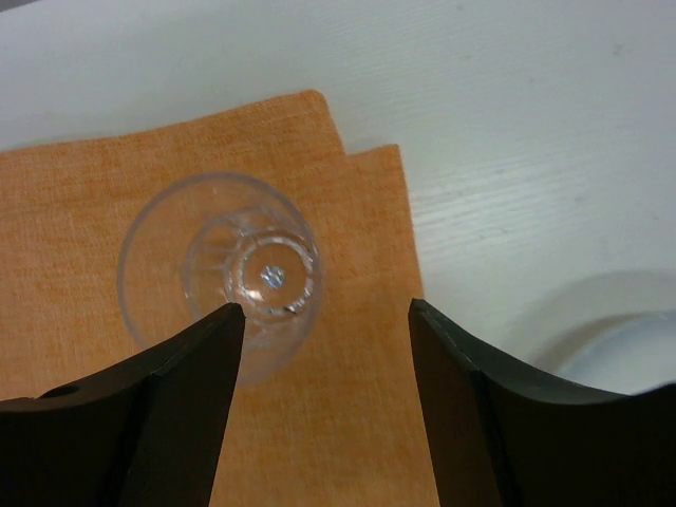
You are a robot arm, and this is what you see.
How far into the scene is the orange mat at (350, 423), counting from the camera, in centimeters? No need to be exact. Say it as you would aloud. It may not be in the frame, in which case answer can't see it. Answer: Twenty-three centimetres
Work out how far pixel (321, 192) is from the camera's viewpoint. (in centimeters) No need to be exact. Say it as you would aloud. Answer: Twenty-four centimetres
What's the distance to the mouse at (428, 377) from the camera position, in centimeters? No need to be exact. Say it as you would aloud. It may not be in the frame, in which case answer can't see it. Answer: can't see it
